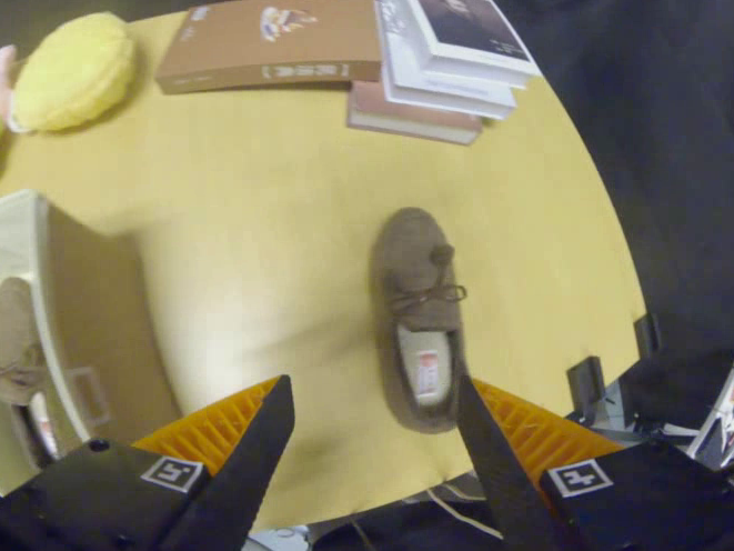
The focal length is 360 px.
**Question:** When a scanner sweeps this picture from top to bottom, does it reach the brown fuzzy shoe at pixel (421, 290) later than the brown book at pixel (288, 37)?
[a] yes
[b] no
**Answer:** [a] yes

**Question:** Scanning the image left to right, which of the brown book or the brown fuzzy shoe would the arm reach last?
[a] the brown book
[b] the brown fuzzy shoe
**Answer:** [b] the brown fuzzy shoe

**Question:** Packing a shelf left to right in the order shown in the photo, does the brown book go in before or after the brown fuzzy shoe?
[a] after
[b] before
**Answer:** [b] before

